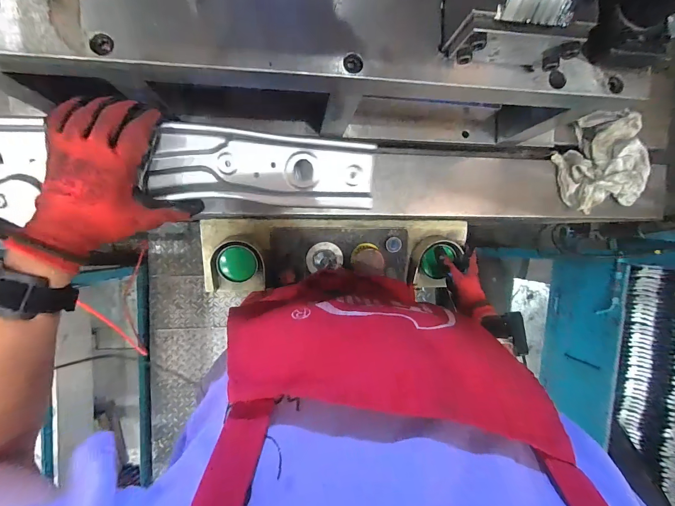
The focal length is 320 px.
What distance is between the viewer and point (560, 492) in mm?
185

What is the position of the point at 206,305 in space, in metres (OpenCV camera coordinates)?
(-0.530, 0.214, 1.296)

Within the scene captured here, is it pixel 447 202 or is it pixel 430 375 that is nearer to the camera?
pixel 430 375

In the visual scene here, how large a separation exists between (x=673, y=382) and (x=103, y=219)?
4.015ft

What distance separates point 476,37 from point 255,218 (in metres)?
0.41

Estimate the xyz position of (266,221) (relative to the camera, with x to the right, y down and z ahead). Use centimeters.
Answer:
(-12.7, -5.6, 57.2)

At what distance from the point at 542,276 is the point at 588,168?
3.239ft

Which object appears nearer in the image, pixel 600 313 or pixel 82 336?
pixel 600 313

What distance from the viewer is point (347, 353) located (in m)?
0.23

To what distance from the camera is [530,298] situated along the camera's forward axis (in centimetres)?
153.0

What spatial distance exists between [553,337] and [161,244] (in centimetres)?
142.3

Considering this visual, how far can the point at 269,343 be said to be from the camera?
0.23 metres

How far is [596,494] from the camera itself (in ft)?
0.60

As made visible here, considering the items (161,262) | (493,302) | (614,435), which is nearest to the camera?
(614,435)

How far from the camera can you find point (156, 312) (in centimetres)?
128.8

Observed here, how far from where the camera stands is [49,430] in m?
0.81

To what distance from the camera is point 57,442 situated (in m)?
0.82

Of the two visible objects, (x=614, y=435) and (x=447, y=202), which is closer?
(x=447, y=202)

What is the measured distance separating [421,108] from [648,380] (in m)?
0.97

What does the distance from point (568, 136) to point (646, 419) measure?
794 millimetres

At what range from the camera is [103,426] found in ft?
4.11

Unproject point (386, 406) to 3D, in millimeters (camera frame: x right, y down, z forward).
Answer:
(30, 94, 197)

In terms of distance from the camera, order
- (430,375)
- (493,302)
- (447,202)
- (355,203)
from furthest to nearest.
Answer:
(493,302) → (447,202) → (355,203) → (430,375)
